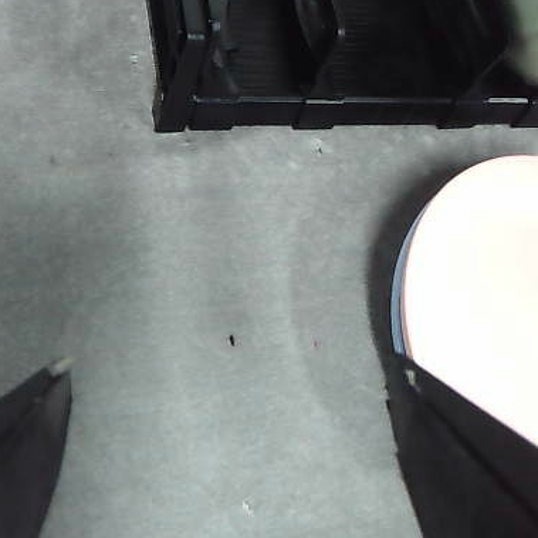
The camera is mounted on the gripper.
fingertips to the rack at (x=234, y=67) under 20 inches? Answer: Yes.
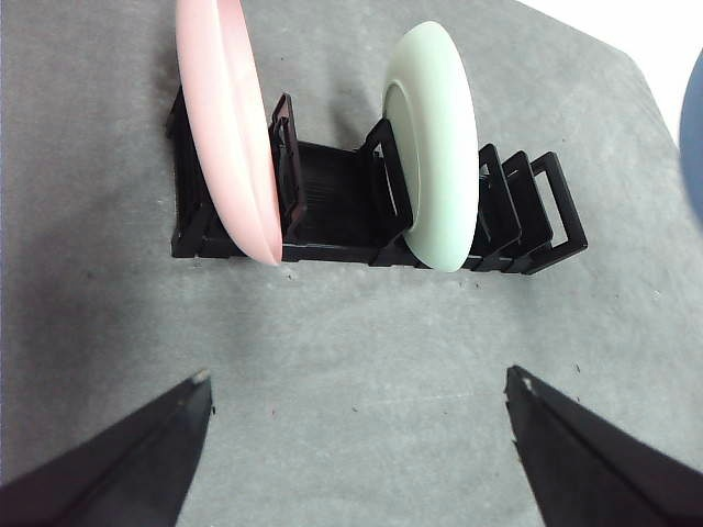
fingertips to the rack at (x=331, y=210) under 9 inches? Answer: No.
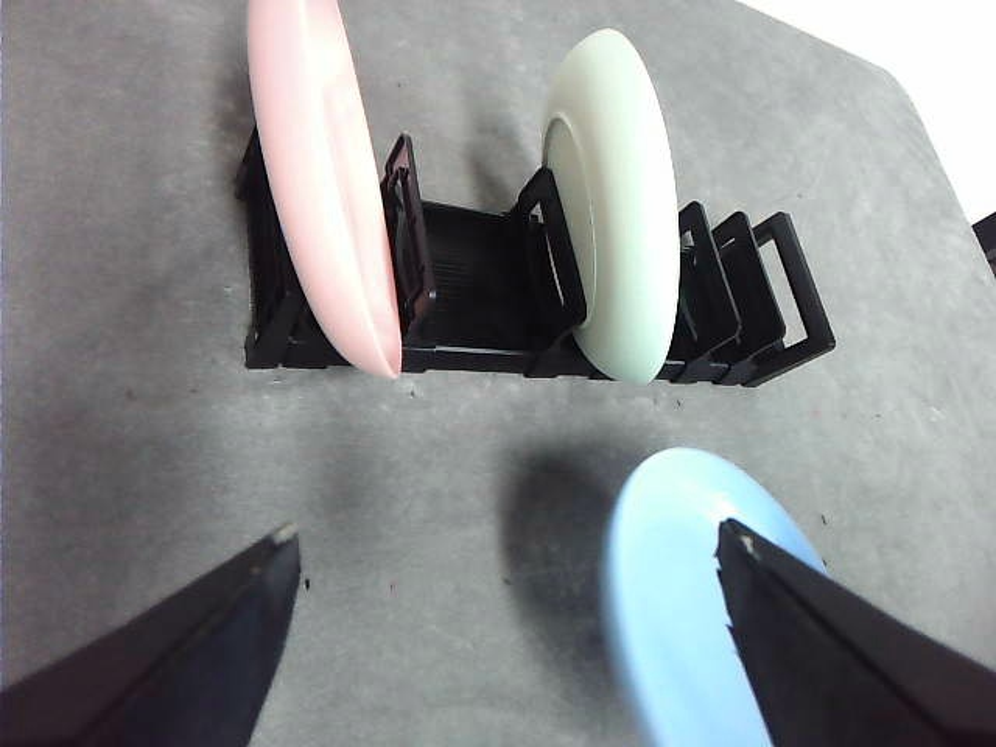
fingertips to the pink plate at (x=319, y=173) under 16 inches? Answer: Yes.
